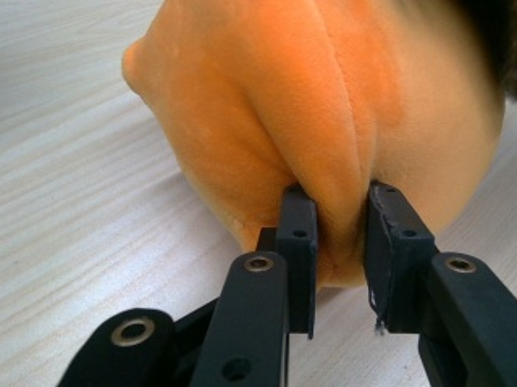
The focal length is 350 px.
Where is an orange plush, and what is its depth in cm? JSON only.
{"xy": [330, 94], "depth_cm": 8.1}
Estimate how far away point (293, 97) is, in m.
0.08
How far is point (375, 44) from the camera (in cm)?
10.2
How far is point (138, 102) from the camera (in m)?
0.20
